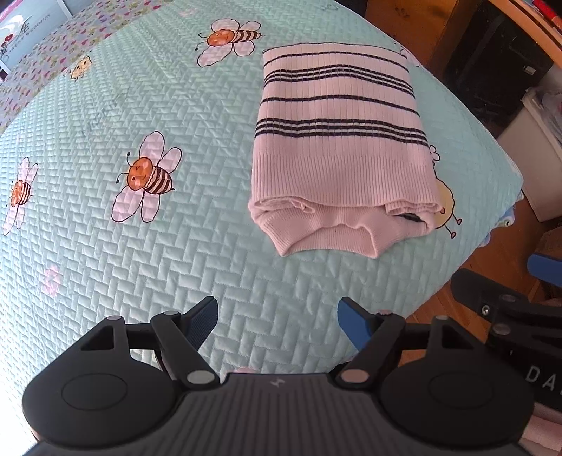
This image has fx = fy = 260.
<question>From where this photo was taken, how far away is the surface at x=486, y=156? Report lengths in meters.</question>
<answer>0.322 m</answer>
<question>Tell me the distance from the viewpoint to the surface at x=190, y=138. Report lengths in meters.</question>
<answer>0.350 m</answer>
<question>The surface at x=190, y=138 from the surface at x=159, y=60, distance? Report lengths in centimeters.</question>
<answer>25.9 cm</answer>
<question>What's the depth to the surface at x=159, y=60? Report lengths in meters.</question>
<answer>0.411 m</answer>
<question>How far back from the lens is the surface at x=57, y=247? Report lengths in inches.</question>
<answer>12.8 in</answer>
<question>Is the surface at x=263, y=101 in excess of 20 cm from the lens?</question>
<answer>yes</answer>
